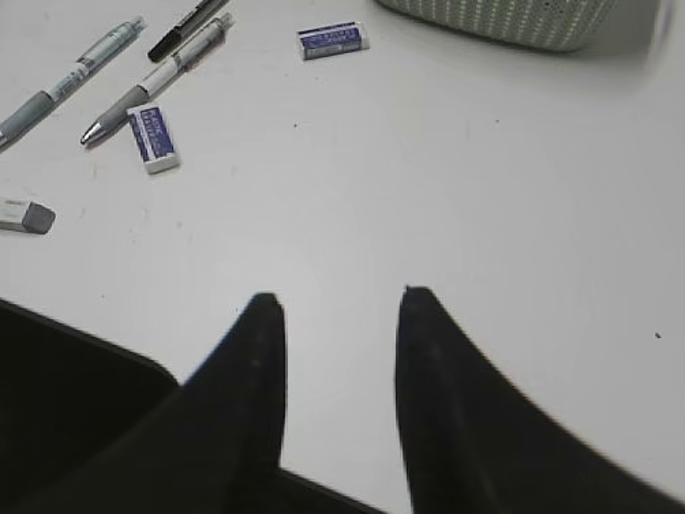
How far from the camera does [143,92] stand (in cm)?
43.2

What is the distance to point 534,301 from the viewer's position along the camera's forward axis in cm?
36.2

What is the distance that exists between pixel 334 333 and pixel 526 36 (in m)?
0.250

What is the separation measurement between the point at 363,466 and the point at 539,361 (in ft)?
0.338

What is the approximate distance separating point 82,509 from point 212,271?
31.4 centimetres

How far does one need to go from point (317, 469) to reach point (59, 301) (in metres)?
0.164

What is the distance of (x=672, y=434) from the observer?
1.073 feet

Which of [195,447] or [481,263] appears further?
[481,263]

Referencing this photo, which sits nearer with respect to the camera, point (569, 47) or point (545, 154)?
point (545, 154)

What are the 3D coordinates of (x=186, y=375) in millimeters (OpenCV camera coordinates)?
(-78, 59, 344)

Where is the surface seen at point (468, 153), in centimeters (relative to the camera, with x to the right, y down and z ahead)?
(7.9, -6.5, 41.3)

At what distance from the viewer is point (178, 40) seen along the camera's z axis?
46.1 cm

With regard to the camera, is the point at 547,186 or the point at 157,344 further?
the point at 547,186

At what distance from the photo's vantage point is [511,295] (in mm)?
364

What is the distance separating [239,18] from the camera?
18.81 inches

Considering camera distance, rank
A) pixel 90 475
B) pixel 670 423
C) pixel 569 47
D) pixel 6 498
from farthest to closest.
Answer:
pixel 6 498 > pixel 569 47 > pixel 670 423 > pixel 90 475

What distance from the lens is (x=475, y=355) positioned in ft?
0.318

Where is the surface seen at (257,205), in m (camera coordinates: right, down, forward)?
(-0.050, -0.031, 0.394)

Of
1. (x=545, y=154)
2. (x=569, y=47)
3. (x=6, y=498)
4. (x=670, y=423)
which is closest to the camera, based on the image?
(x=670, y=423)

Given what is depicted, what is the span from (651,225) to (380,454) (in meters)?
0.205

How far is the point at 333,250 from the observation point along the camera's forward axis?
14.89 inches

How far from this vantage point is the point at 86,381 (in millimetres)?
1042

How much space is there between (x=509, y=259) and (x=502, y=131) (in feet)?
0.312
